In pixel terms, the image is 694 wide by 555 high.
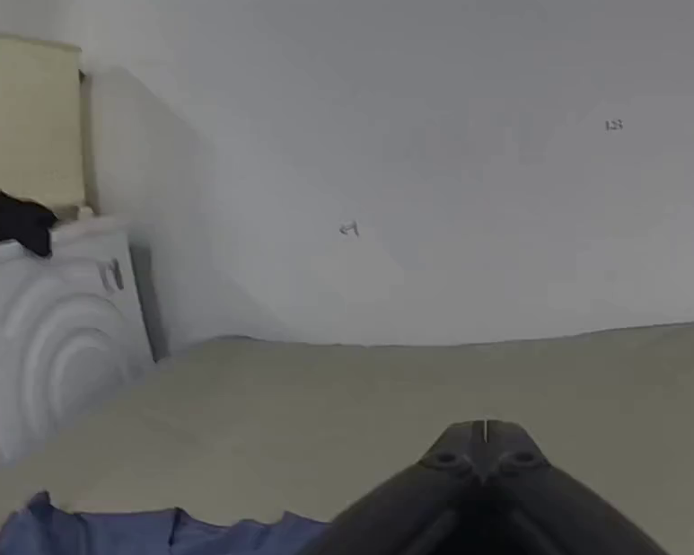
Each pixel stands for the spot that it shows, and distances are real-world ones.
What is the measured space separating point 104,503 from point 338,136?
0.91 metres

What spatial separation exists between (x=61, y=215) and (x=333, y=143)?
80.1 centimetres

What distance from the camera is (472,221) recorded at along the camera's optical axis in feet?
3.74

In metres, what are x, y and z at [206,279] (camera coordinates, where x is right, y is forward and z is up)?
(-0.393, 1.415, -0.012)

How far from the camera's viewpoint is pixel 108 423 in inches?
35.52

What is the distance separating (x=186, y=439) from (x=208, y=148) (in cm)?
78.3

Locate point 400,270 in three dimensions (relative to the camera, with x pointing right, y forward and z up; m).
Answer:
(0.128, 1.223, 0.016)

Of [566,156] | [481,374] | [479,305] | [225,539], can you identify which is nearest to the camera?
[225,539]

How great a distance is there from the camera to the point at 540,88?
3.351 ft

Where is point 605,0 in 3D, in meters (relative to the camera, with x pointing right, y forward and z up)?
(0.556, 0.922, 0.628)

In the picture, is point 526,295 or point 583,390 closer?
point 583,390

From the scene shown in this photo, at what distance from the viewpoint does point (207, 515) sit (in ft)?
2.05

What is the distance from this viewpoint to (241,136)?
1.28 meters

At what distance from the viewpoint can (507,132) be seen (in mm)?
1068

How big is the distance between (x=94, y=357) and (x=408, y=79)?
100.0 cm

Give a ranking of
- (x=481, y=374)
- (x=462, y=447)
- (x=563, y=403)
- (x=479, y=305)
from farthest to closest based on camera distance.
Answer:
(x=479, y=305), (x=481, y=374), (x=563, y=403), (x=462, y=447)

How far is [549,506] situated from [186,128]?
4.642 feet

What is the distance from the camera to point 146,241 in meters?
1.46

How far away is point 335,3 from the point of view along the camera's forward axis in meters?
1.13

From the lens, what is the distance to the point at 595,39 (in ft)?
3.12

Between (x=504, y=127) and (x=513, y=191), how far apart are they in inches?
5.92

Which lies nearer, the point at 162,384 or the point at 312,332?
the point at 162,384

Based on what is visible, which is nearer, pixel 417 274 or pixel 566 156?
pixel 566 156
